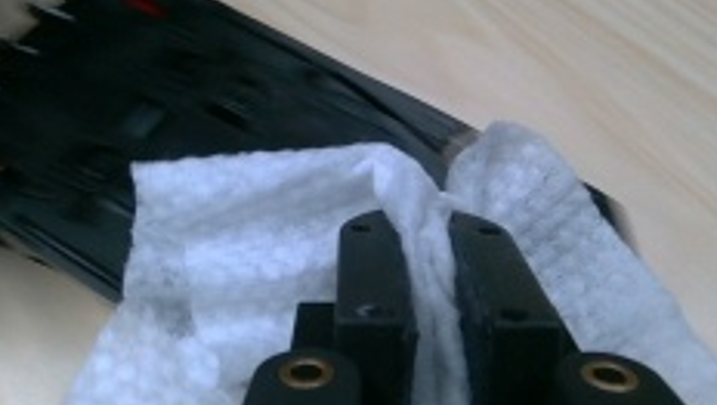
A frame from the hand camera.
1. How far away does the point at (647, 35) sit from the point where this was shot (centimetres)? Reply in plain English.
The point at (647, 35) sits 19.5 cm from the camera.
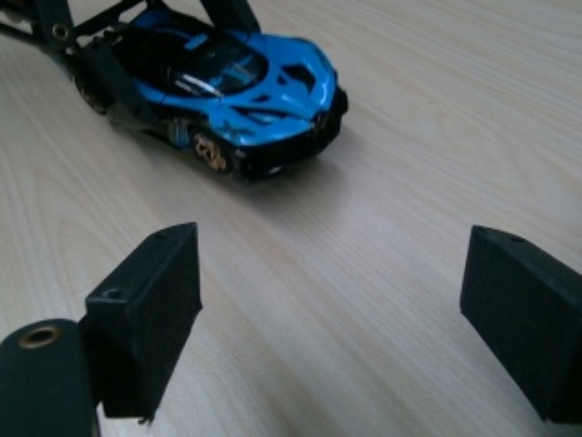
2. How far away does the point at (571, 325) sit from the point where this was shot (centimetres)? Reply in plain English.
The point at (571, 325) sits 6.4 cm from the camera.
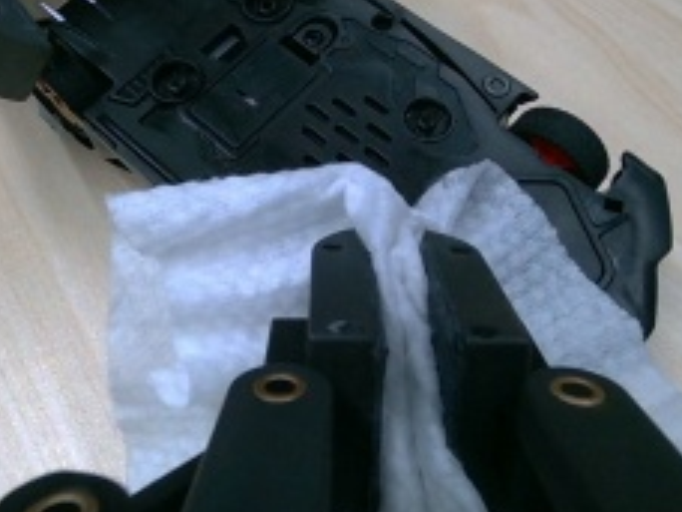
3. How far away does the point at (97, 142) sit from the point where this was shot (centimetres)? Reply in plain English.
The point at (97, 142) sits 13.9 cm from the camera.
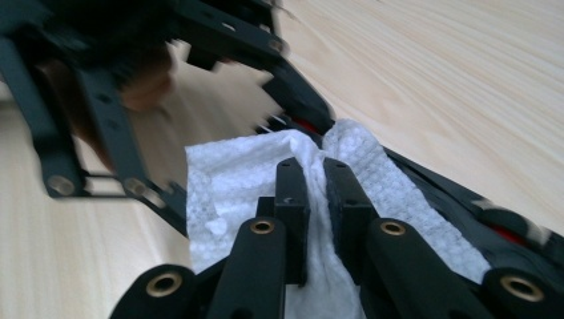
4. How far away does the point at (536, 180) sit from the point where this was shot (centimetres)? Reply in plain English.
The point at (536, 180) sits 15.2 cm from the camera.
